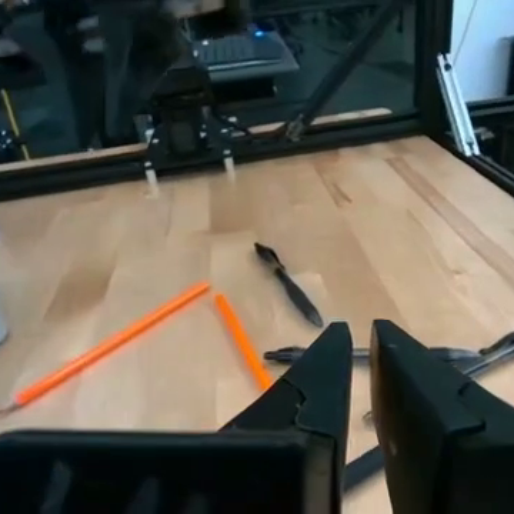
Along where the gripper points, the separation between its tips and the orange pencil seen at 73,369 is 18.2 centimeters.
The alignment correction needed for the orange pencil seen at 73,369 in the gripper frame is 18.5 centimeters to the left and 12.7 centimeters down.
